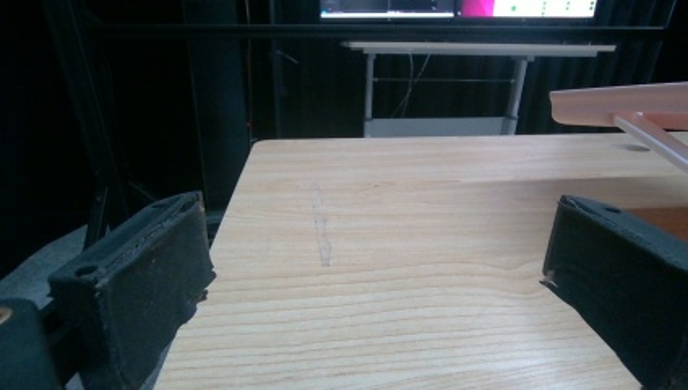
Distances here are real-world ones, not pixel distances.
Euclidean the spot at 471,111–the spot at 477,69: 0.15 m
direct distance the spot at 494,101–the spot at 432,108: 0.22 m
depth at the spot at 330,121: 1.20 m
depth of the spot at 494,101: 1.27 m
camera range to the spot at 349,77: 1.16 m
